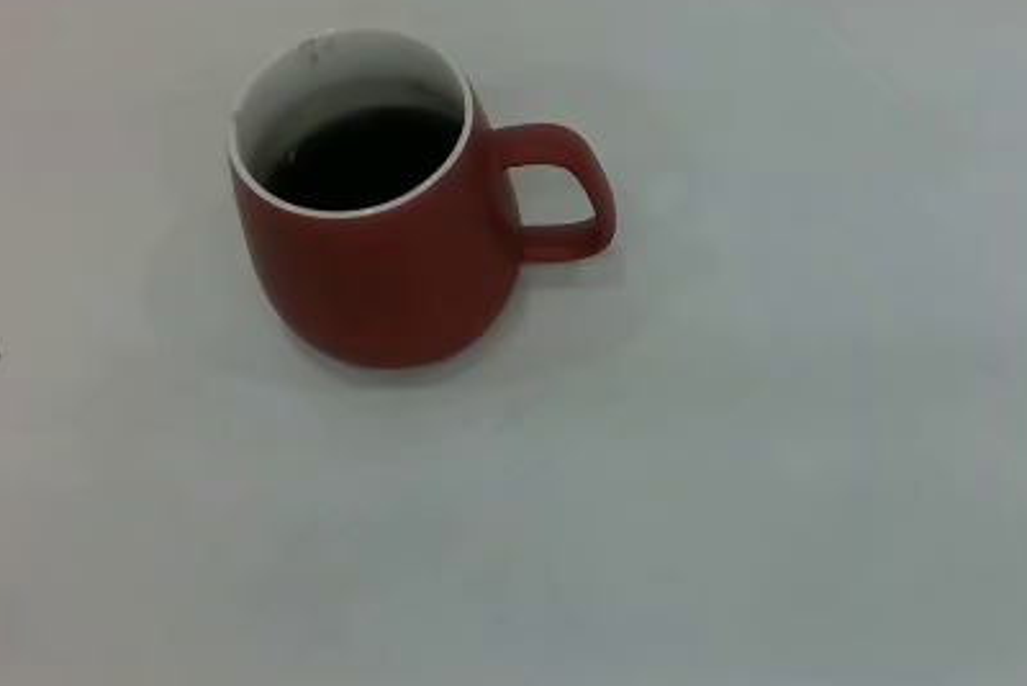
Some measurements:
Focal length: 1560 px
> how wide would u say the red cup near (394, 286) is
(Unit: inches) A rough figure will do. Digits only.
4
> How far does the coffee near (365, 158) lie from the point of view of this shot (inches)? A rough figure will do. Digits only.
22
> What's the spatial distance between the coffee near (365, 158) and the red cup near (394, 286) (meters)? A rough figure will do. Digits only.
0.07
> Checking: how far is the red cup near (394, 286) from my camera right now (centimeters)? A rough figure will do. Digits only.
52
